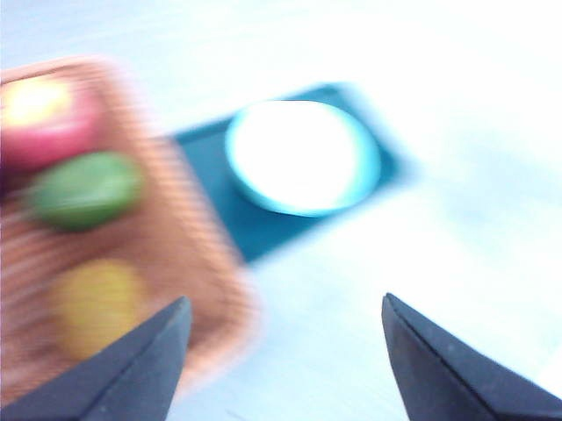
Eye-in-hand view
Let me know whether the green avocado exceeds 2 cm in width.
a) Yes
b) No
a
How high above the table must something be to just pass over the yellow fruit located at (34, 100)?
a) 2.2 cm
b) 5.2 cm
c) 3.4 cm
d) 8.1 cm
d
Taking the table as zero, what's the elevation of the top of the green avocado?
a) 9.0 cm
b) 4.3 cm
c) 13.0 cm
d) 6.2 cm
d
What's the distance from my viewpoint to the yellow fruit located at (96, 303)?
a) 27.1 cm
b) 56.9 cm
a
